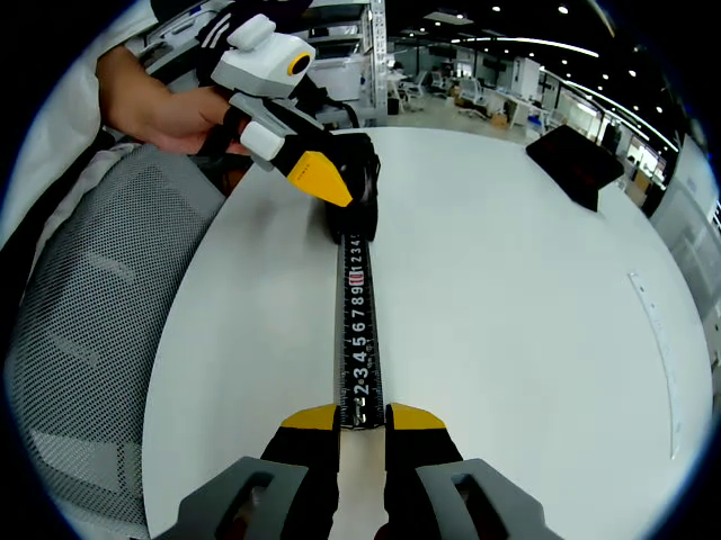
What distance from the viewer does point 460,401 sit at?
132 millimetres

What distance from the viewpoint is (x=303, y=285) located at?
190mm

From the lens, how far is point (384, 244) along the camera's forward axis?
213 mm

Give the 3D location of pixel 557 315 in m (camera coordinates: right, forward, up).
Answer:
(0.173, 0.162, -0.025)

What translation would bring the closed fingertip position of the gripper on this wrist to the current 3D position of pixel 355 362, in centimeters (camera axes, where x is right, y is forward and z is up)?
(-0.9, 0.5, 1.9)

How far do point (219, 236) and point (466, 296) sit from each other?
264 mm

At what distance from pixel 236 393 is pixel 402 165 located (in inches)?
13.18

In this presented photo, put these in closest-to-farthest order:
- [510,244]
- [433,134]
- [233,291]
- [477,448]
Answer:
[477,448] < [233,291] < [510,244] < [433,134]

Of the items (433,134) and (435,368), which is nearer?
(435,368)

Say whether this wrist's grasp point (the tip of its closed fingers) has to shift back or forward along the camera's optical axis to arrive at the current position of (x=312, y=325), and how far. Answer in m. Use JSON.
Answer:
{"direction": "forward", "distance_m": 0.042}

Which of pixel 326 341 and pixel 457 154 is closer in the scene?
pixel 326 341

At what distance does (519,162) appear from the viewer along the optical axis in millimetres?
350

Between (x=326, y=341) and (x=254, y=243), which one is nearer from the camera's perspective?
(x=326, y=341)

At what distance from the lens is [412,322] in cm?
16.7

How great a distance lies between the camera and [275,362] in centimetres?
15.1

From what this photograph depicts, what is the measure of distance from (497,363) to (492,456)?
66 mm

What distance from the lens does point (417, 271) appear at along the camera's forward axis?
0.193 metres

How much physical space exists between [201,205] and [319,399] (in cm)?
29.9

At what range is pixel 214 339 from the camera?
0.161 meters

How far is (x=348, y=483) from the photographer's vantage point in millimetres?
104

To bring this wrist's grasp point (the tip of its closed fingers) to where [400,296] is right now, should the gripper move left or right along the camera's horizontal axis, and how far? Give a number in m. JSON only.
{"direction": "right", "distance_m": 0.024}

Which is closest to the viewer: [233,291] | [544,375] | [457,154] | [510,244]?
[544,375]

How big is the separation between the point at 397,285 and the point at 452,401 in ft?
0.317

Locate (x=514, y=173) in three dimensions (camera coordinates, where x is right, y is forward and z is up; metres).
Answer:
(0.256, 0.314, 0.194)

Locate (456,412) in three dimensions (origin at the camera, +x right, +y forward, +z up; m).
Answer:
(0.058, 0.127, -0.079)

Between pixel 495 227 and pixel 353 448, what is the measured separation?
9.65 inches

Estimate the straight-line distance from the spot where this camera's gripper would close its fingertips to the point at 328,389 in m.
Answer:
0.030
